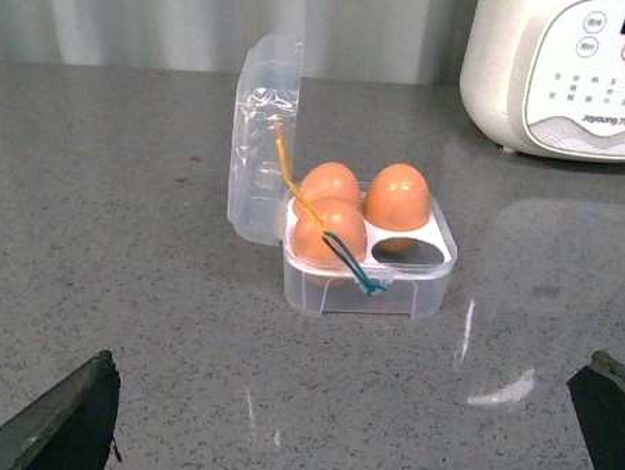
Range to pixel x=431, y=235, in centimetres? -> 35.1
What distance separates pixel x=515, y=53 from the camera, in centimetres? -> 50.4
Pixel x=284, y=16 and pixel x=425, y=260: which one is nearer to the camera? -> pixel x=425, y=260
